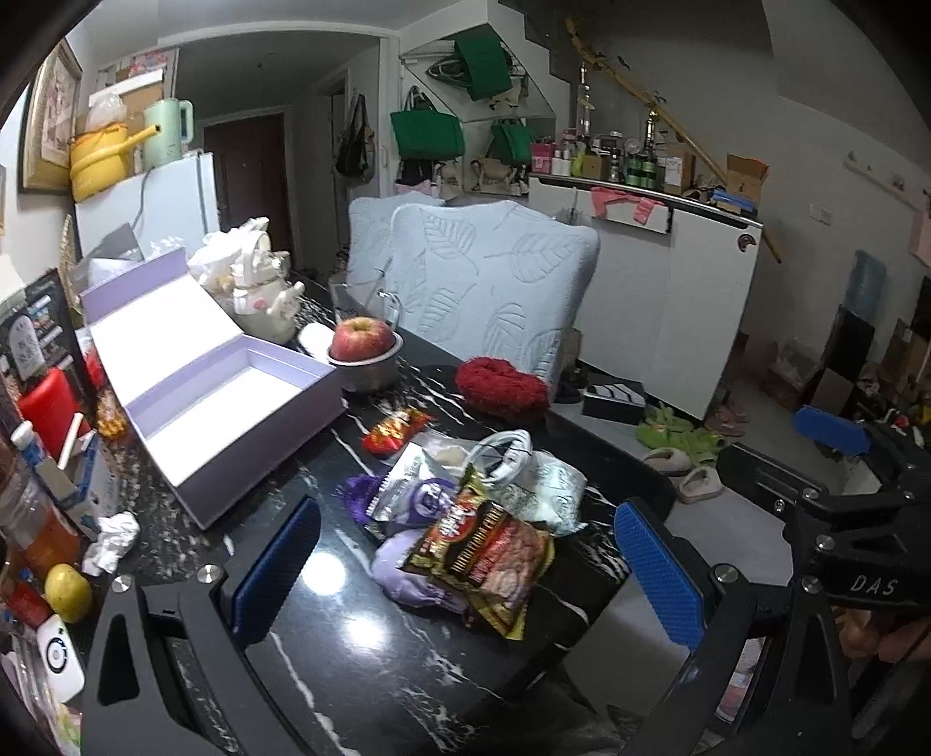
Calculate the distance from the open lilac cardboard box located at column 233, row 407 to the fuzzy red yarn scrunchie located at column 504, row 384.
34.4 cm

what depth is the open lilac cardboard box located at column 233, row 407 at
39.7 cm

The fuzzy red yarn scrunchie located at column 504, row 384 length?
10.8 cm

